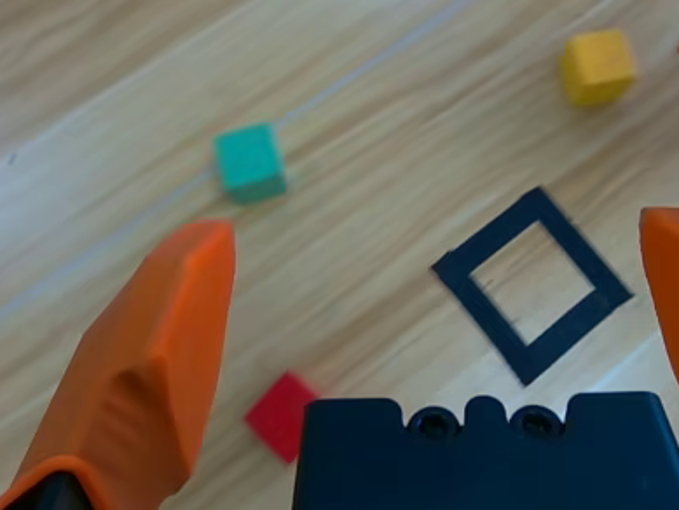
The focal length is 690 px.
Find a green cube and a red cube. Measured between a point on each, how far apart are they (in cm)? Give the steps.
Green cube: at (248, 159), depth ≈ 46.3 cm
Red cube: at (276, 418), depth ≈ 41.1 cm
Offset in the image plane ≈ 16.0 cm
Depth offset = 46.3 − 41.1 = 5.2 cm
Total distance = √(offset in the image plane² + depth offset²) = √(16.0² + 5.2²) = 16.8 cm
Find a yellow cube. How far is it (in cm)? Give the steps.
Pixel: (597, 65)
Edge pixels: (562, 74), (634, 62)
Apparent span = √((634 − 562)² + (74 − 62)²) = 73 px
Physical span ≈ 5.1 cm
Depth = focal length × physical span / apparent span = 690 × 5.1 / 73 = 48.2 cm
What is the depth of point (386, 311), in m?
0.473
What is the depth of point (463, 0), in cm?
54.9
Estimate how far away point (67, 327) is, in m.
0.468
